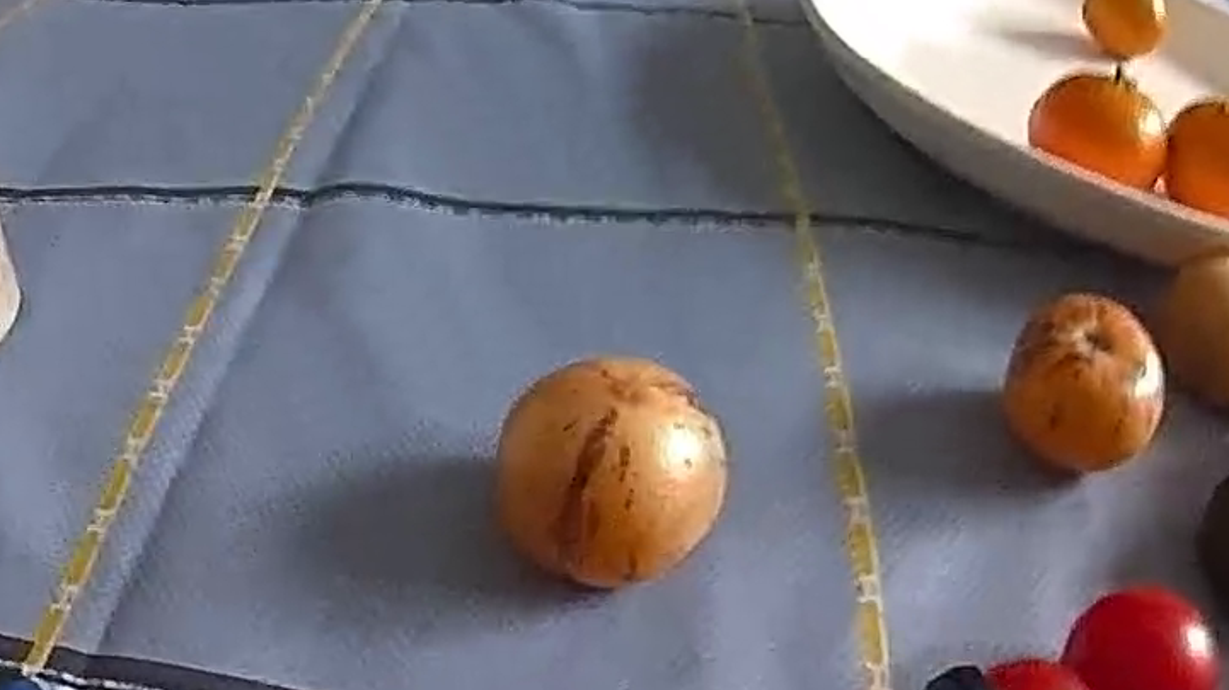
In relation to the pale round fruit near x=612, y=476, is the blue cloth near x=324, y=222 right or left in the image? Left.
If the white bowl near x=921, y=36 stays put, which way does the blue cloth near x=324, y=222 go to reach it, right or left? Right.
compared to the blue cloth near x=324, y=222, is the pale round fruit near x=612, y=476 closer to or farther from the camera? Closer.
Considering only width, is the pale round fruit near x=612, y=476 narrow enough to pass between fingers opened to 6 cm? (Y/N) Y.
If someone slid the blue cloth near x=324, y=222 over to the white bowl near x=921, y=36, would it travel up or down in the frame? Up.
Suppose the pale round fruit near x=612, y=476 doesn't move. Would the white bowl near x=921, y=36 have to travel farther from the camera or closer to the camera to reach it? Closer.
